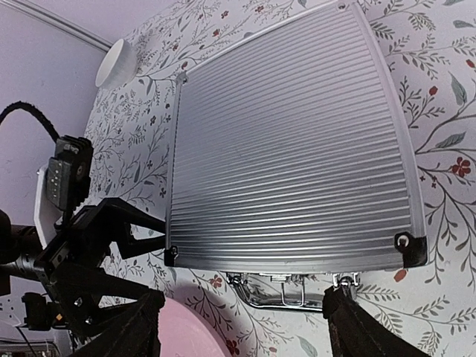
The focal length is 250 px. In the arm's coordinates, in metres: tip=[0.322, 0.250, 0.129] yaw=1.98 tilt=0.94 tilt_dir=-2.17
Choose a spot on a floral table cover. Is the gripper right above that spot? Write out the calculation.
Floral table cover: pixel (425, 304)
Where the gripper would land: (330, 276)
Error right in the picture ~ 0.077 m
Error up in the picture ~ -0.030 m
Picture right, in the arm's axes = (cos(yaw), sin(yaw)) = (cos(1.98), sin(1.98)) = (-0.398, 0.917)
Picture up, in the arm's axes = (-sin(yaw), cos(yaw)) = (-0.917, -0.398)
Move = error right * picture right + error up * picture up = 0.077 * (-0.398, 0.917) + (-0.030) * (-0.917, -0.398) = (-0.003, 0.083) m
Target = tip + move = (0.322, 0.250) + (-0.003, 0.083) = (0.319, 0.333) m
Length of the move = sqrt((-0.003)**2 + 0.083**2) = 0.083 m
Lined up (within 0.02 m)? 0.083 >= 0.02, so no
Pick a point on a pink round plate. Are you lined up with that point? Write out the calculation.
Pink round plate: pixel (186, 335)
Where the gripper would land: (330, 276)
Error right in the picture ~ -0.165 m
Error up in the picture ~ -0.074 m
Picture right, in the arm's axes = (cos(yaw), sin(yaw)) = (cos(1.98), sin(1.98)) = (-0.398, 0.917)
Picture up, in the arm's axes = (-sin(yaw), cos(yaw)) = (-0.917, -0.398)
Move = error right * picture right + error up * picture up = -0.165 * (-0.398, 0.917) + (-0.074) * (-0.917, -0.398) = (0.134, -0.122) m
Target = tip + move = (0.322, 0.250) + (0.134, -0.122) = (0.456, 0.128) m
Length of the move = sqrt(0.134**2 + (-0.122)**2) = 0.181 m
Lined up (within 0.02 m)? 0.181 >= 0.02, so no
